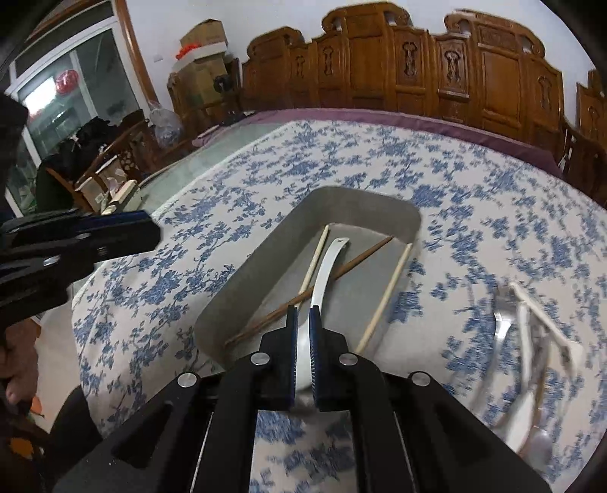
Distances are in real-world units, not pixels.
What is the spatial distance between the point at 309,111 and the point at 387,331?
53.92 inches

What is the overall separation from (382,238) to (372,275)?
52 millimetres

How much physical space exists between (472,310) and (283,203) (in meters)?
0.285

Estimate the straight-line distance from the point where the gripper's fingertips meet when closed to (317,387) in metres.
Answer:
0.060

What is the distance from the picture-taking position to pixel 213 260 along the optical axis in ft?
0.953

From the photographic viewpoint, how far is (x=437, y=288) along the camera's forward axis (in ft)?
0.646

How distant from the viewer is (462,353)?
0.149m

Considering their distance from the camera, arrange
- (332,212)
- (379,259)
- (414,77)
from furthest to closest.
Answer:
(414,77) → (332,212) → (379,259)

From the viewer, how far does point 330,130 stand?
538 mm

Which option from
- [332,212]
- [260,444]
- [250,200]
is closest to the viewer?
[260,444]

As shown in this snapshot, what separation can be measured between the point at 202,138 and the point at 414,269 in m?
1.517

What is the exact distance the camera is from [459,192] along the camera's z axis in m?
0.282

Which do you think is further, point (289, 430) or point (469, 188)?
point (469, 188)

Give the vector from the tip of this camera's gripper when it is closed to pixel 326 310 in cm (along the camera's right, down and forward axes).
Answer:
(2.1, 1.3, 8.0)

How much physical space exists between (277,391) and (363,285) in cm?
16.5

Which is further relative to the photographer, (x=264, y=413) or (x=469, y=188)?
(x=469, y=188)

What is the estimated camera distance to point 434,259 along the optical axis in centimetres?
21.9

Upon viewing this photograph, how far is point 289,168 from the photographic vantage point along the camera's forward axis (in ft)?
1.393

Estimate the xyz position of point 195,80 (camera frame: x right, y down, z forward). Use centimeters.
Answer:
(-81.4, -133.5, 126.5)

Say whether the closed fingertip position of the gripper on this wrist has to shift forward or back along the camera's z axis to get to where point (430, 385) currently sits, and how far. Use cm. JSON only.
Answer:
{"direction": "back", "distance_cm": 6.9}

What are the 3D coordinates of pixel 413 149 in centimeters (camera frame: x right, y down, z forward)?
(22.2, -21.2, 39.3)

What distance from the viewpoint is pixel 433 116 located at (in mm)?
845

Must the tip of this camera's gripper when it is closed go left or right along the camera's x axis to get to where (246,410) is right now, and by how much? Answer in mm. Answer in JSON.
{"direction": "left", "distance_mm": 17}

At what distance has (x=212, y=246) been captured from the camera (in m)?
0.313

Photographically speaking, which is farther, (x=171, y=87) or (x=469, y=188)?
(x=171, y=87)

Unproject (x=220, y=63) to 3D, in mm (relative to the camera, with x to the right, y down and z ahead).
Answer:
(-659, -1559, 1331)

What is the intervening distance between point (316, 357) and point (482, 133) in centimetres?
110.6
